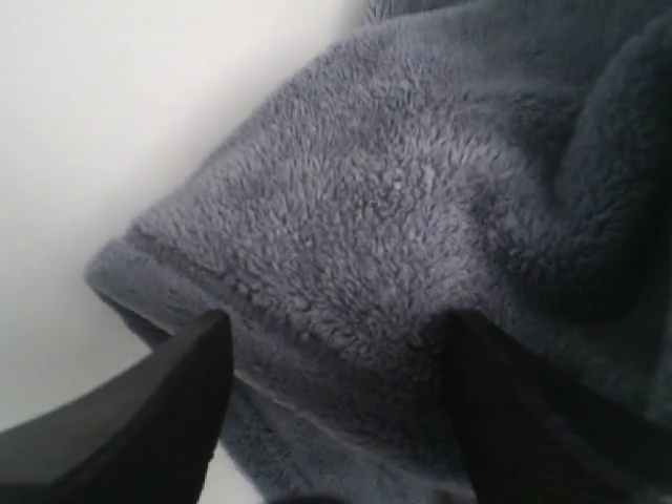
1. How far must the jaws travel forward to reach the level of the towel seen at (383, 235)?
1.9 centimetres along the approach axis.
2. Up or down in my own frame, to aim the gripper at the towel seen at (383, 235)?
You'd move up.
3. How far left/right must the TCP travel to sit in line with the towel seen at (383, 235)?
Estimate: 1.1 centimetres right.
